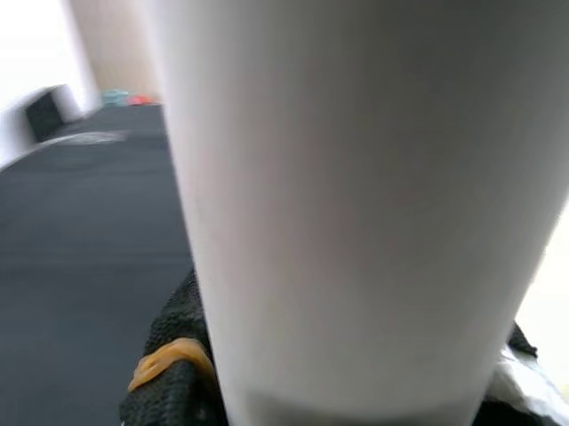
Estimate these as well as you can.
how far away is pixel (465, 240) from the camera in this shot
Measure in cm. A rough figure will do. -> 5 centimeters.
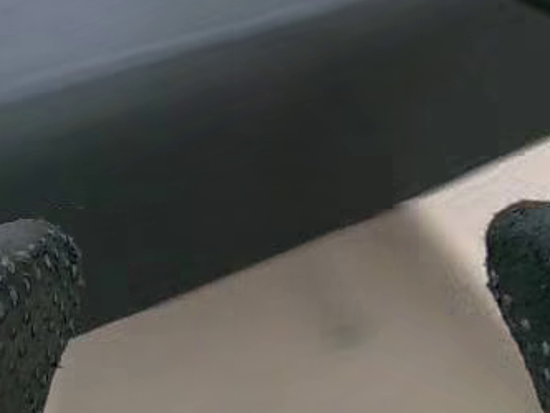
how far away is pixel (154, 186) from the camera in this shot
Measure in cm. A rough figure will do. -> 23 centimeters.
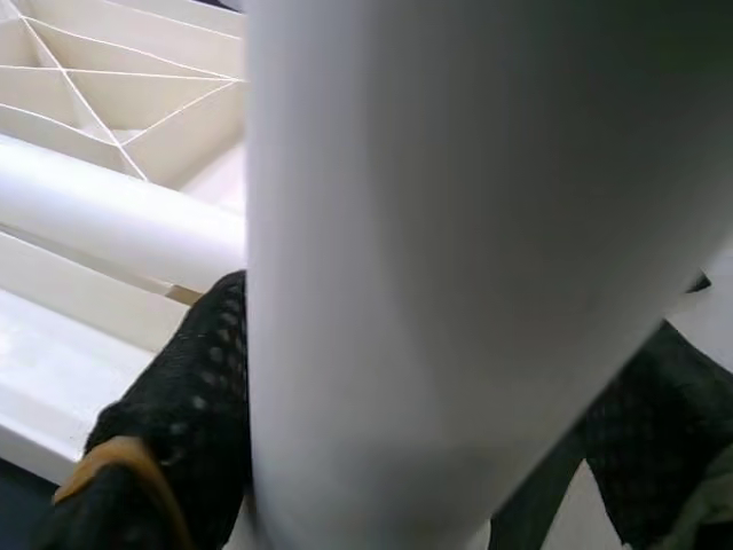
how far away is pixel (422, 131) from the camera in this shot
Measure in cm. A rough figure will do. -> 4 centimeters.
